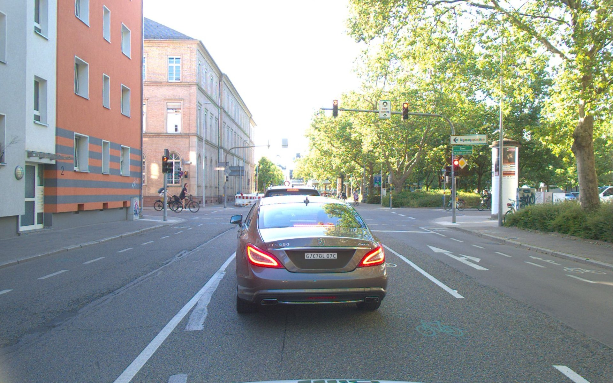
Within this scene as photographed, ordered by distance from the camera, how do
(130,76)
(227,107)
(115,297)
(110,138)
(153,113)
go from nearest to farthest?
1. (115,297)
2. (110,138)
3. (130,76)
4. (153,113)
5. (227,107)

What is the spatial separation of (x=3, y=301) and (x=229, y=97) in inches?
2233

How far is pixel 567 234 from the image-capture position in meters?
17.3

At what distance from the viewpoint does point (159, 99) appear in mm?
44103

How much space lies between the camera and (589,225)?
16.2 metres

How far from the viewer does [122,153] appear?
24.4 metres

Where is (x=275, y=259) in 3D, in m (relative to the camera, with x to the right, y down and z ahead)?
(-0.40, 0.75, 5.65)

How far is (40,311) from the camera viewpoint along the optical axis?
22.3 ft

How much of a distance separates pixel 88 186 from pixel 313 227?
17.2m

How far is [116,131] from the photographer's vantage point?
2344 centimetres

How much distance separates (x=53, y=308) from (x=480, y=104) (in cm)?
4395

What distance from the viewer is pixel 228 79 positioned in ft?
191

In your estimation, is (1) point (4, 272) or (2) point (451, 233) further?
(2) point (451, 233)

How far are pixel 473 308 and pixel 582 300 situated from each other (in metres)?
1.99

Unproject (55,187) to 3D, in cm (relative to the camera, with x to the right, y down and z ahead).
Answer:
(-889, -3, 1788)

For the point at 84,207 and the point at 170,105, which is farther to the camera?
the point at 170,105

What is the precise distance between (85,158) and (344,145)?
50.2m

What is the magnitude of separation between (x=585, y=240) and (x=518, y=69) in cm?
634

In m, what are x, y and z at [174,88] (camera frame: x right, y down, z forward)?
(-11.78, -8.14, 44.18)

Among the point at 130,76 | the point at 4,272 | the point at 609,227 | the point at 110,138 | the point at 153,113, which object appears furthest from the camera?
the point at 153,113

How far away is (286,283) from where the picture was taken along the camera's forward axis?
5.54 metres

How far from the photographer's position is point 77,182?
1930 centimetres

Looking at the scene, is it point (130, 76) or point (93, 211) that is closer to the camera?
point (93, 211)
